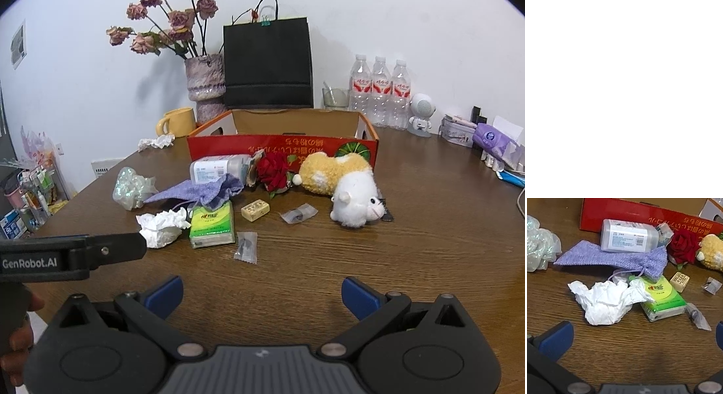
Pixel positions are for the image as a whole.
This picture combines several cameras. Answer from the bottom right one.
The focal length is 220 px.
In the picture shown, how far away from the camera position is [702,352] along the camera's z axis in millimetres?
239

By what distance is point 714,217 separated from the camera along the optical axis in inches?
21.07

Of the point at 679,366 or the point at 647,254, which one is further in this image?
the point at 647,254

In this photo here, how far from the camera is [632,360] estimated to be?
21.8 centimetres

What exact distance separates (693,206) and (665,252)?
38.9cm

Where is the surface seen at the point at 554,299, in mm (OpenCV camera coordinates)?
(-82, 5, 256)

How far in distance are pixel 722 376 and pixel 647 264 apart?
21.9 centimetres

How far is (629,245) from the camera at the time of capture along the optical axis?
1.068 feet

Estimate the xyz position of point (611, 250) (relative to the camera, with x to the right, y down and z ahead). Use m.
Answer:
(-0.021, -0.068, 0.329)

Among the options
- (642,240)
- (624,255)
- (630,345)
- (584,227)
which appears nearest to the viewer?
(630,345)

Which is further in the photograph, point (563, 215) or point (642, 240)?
point (563, 215)

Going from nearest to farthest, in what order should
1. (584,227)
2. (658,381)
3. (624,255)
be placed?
(658,381) < (624,255) < (584,227)

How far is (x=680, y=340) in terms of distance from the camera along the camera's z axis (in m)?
0.247

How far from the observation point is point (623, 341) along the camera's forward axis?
232 mm

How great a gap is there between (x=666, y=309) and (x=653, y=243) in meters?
0.120

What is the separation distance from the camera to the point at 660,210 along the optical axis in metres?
0.366

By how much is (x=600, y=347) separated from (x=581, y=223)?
247 mm

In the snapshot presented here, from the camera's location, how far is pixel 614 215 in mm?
371

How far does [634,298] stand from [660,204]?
0.443 m

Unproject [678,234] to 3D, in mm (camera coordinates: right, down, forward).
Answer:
(86, -98, 344)

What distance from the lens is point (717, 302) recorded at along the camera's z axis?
0.316 metres

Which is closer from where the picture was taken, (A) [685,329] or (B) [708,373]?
(B) [708,373]

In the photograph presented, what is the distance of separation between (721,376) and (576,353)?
16.6cm
